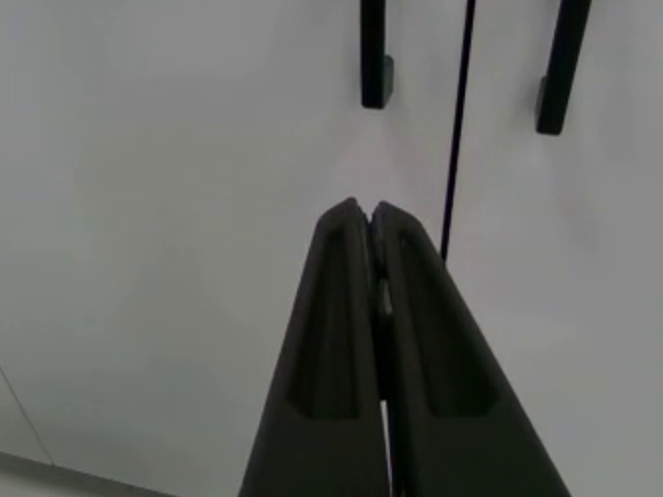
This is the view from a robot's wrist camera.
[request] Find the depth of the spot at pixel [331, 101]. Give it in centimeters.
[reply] 31 cm.
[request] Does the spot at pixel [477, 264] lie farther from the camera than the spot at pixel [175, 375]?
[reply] No.
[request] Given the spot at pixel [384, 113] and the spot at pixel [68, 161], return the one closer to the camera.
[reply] The spot at pixel [384, 113].
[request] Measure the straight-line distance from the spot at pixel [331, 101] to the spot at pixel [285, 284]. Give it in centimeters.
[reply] 14 cm.
